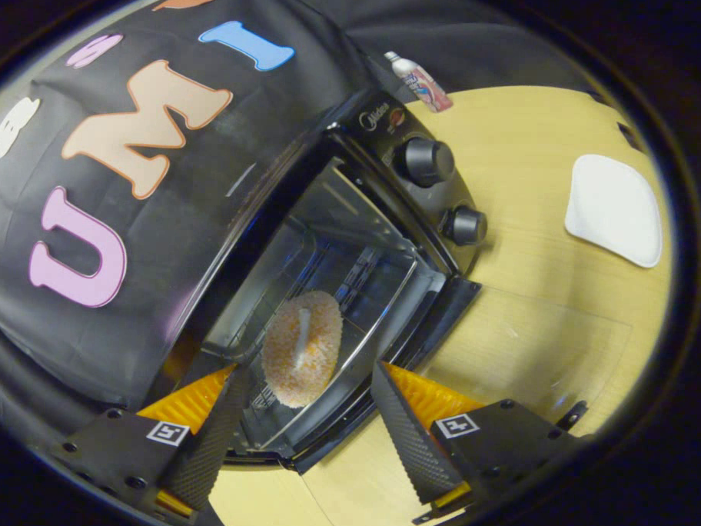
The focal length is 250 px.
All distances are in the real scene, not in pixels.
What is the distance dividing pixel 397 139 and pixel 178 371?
18.5cm

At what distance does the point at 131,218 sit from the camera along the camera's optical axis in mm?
389

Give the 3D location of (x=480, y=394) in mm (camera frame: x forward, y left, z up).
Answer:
(154, -109, -115)

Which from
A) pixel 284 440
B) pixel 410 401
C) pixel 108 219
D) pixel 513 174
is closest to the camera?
pixel 410 401

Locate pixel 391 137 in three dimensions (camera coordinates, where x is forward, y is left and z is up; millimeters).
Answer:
(123, -26, 80)

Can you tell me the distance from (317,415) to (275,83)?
30.21 inches

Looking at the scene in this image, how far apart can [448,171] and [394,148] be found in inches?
1.45

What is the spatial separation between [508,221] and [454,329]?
0.460 feet

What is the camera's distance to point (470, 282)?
0.194m

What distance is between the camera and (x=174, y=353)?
89 mm

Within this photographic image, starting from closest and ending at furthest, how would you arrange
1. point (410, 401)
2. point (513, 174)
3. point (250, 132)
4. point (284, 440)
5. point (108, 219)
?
1. point (410, 401)
2. point (284, 440)
3. point (513, 174)
4. point (108, 219)
5. point (250, 132)

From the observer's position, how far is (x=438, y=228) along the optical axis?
0.165 meters

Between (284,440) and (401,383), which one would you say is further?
(284,440)

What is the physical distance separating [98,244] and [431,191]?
2.058 ft

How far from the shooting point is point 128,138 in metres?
0.318

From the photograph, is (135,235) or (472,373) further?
(135,235)

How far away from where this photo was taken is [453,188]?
0.165m

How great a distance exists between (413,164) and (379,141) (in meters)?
0.026

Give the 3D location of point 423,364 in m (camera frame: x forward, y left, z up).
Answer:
(0.203, -0.069, -0.102)

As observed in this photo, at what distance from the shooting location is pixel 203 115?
40.5cm

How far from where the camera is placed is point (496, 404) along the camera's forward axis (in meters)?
0.074

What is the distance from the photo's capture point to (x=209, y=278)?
92 millimetres

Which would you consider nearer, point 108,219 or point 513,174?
point 513,174
